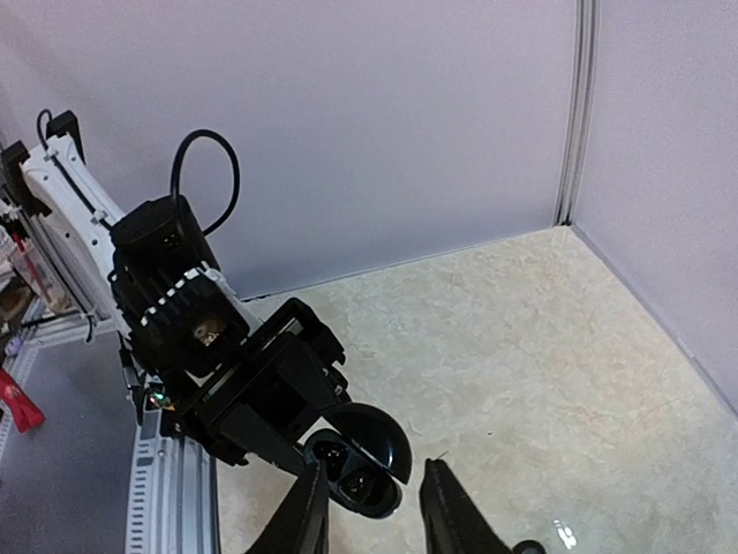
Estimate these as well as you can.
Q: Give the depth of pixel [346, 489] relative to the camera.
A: 14 centimetres.
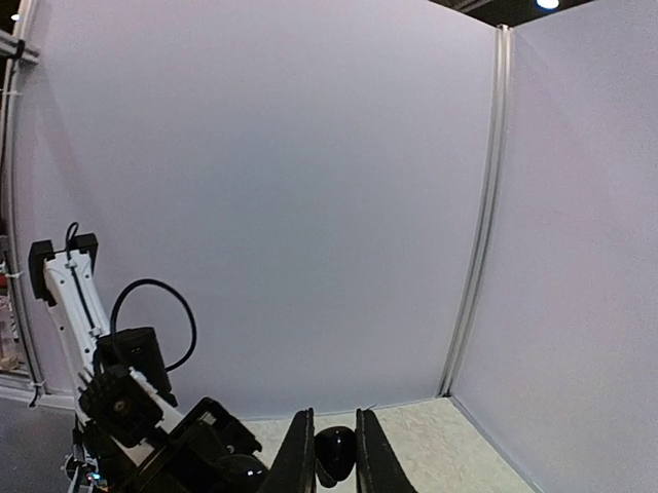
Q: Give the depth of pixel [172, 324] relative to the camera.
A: 65 centimetres.
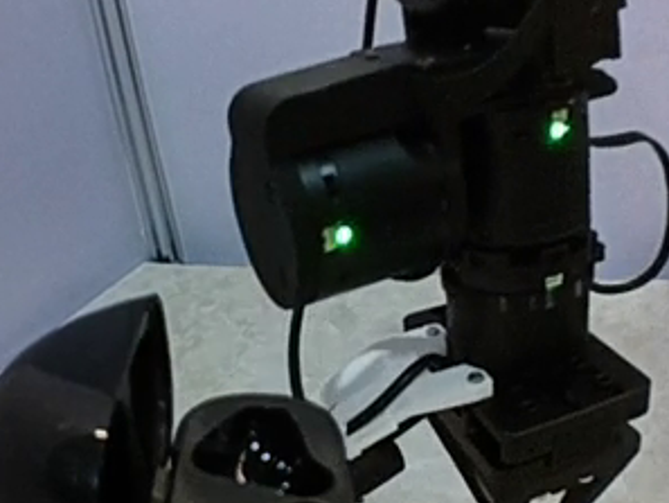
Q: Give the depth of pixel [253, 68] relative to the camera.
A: 85 centimetres.
